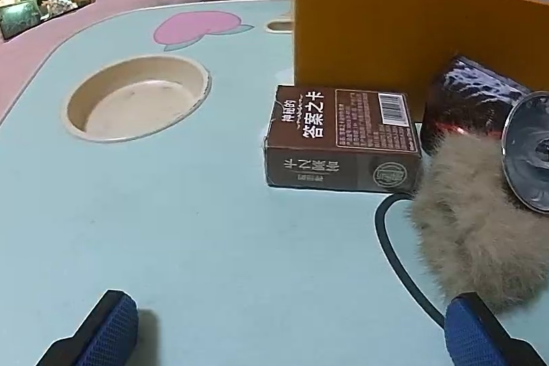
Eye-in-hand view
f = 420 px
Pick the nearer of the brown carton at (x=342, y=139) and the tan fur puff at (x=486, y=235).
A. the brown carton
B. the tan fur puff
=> B
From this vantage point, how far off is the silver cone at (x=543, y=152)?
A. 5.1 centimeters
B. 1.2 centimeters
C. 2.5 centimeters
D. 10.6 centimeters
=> D
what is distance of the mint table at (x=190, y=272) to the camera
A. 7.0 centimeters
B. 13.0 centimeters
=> B
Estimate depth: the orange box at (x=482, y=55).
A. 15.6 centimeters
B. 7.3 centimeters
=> A
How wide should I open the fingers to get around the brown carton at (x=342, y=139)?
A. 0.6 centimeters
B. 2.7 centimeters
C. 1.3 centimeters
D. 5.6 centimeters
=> D
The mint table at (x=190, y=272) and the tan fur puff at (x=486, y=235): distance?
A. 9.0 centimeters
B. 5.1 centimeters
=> A
